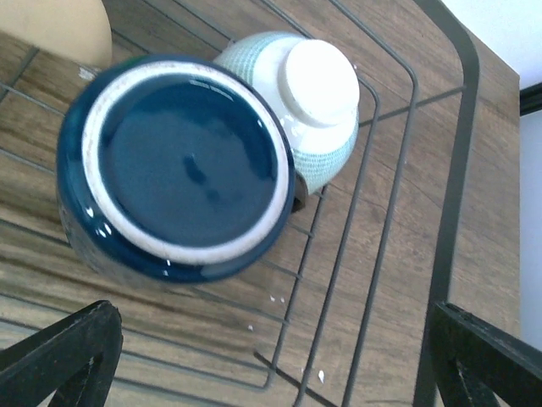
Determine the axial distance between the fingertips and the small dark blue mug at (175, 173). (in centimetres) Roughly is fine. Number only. 3
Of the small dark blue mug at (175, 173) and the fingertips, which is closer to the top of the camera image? the small dark blue mug at (175, 173)
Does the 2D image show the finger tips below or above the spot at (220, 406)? above
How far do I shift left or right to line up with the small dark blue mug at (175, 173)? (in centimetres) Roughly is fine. left 3
